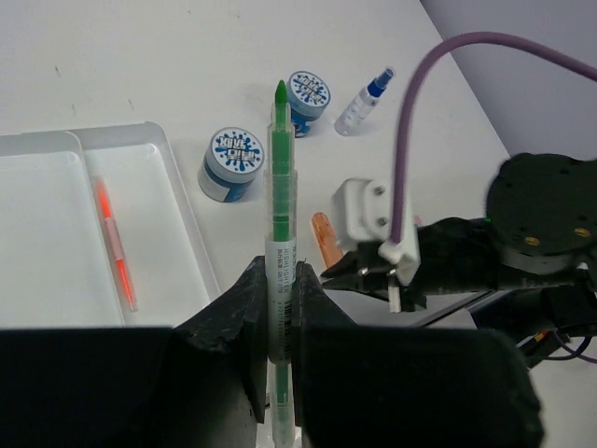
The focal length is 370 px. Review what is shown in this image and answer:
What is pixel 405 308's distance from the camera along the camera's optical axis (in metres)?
0.26

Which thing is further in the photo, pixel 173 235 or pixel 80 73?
pixel 80 73

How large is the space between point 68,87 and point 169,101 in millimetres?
114

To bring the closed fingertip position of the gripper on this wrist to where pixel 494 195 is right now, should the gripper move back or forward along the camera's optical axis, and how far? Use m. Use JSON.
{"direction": "forward", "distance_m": 0.052}

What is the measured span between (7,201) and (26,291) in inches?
3.68

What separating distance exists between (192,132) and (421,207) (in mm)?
371

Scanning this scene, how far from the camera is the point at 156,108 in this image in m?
0.47

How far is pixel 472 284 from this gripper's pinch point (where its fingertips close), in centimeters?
17.8

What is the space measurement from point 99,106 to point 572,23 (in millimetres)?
826

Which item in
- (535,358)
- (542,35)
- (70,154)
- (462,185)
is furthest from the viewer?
(542,35)

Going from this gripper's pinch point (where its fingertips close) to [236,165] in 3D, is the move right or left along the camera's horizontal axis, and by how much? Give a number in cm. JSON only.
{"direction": "left", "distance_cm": 6.2}

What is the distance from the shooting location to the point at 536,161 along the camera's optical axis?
0.20m

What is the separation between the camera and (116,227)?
0.39 meters

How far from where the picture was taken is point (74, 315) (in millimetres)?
340

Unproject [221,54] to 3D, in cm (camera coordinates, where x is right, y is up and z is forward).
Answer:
(-11.6, 26.0, 54.9)

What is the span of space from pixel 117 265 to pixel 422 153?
524 mm

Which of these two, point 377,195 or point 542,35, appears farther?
point 542,35

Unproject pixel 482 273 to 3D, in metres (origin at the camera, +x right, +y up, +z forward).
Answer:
(0.131, -0.033, 0.260)

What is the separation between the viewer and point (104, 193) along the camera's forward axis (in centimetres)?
39.2

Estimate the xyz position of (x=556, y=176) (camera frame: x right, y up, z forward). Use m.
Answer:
(0.138, 0.027, 0.194)

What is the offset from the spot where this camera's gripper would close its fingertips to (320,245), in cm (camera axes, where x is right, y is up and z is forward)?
(3.5, -0.8, 33.5)

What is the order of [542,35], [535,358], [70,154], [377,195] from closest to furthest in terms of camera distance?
[377,195] < [70,154] < [535,358] < [542,35]

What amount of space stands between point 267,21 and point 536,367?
718mm

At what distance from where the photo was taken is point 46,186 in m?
0.37

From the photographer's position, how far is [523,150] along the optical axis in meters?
0.80

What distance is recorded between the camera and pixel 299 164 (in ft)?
1.73

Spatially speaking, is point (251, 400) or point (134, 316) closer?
point (251, 400)
